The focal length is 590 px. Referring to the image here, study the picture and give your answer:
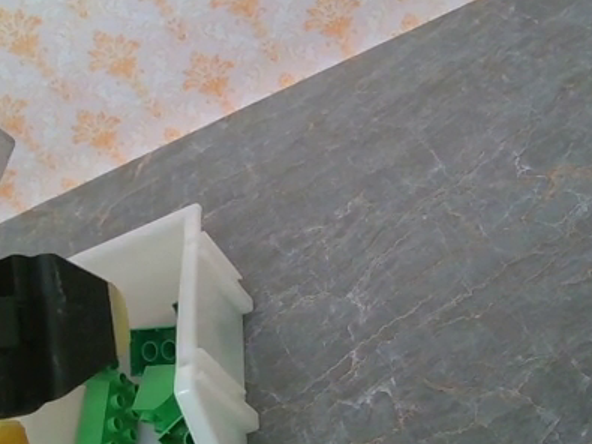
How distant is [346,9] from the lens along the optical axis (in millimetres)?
588

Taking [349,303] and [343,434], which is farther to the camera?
[349,303]

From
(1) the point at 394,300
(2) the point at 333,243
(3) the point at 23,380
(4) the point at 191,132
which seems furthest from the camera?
(4) the point at 191,132

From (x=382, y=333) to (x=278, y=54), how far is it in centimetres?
36.4

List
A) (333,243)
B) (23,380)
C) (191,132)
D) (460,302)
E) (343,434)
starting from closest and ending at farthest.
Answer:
(23,380) < (343,434) < (460,302) < (333,243) < (191,132)

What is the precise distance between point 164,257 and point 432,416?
20.3cm

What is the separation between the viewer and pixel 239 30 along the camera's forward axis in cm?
59.5

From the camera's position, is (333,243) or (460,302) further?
(333,243)

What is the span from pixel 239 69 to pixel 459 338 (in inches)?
15.82

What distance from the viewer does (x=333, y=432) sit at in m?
0.320

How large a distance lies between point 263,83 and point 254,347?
329 mm

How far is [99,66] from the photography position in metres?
0.610

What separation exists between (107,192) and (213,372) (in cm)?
36.9

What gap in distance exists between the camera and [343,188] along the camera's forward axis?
457mm

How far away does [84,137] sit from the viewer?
0.660 metres

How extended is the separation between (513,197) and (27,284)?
0.939 feet

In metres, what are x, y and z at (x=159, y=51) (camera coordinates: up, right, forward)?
(0.173, -0.138, 0.604)

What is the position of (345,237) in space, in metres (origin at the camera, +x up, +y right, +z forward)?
(-0.011, 0.036, 0.420)

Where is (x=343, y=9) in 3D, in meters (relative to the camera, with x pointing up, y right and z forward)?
(0.212, 0.048, 0.588)

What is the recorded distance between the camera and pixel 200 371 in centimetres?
29.7

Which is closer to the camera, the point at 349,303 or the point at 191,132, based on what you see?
the point at 349,303

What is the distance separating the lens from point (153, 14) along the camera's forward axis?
58.0 centimetres

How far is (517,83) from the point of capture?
1.471ft
